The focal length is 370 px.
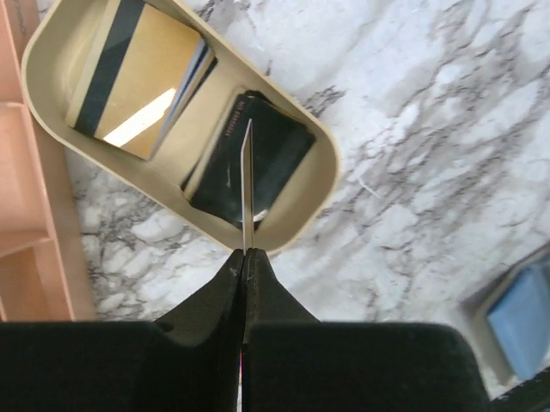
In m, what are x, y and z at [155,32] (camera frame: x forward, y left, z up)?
(0.218, 0.070, 0.103)

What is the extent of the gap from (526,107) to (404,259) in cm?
15.7

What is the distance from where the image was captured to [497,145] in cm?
31.0

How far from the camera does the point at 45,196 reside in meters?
0.214

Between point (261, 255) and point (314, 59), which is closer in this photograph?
point (261, 255)

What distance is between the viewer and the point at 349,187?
0.970ft

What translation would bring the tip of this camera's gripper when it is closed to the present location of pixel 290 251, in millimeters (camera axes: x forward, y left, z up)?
(155, -24, -16)

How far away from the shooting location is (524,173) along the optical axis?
323mm

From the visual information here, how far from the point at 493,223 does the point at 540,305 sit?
0.318ft

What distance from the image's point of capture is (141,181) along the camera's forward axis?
0.768 feet

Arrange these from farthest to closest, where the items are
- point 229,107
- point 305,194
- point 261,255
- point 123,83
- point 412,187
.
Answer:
1. point 412,187
2. point 305,194
3. point 229,107
4. point 123,83
5. point 261,255

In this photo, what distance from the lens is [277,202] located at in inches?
10.96

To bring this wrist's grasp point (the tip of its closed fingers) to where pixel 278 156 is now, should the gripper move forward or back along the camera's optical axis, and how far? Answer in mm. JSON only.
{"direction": "forward", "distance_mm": 111}

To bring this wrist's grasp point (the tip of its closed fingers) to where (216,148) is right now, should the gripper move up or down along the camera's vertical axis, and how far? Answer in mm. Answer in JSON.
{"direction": "up", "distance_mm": 60}

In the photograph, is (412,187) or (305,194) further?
(412,187)

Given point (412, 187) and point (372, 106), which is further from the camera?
point (412, 187)

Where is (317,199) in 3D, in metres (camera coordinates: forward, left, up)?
(0.251, -0.028, 0.004)

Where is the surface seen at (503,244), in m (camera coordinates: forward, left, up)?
(0.343, -0.208, -0.035)

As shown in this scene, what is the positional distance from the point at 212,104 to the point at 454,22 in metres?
0.184

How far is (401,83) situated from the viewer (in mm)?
278

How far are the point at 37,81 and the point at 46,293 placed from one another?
0.146 meters

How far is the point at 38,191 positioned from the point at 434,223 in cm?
30.2

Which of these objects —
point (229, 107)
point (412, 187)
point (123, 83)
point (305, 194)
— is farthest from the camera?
point (412, 187)

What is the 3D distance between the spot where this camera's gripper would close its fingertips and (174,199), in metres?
0.115

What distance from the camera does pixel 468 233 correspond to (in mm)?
331

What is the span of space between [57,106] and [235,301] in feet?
0.639

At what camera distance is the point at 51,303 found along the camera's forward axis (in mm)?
260
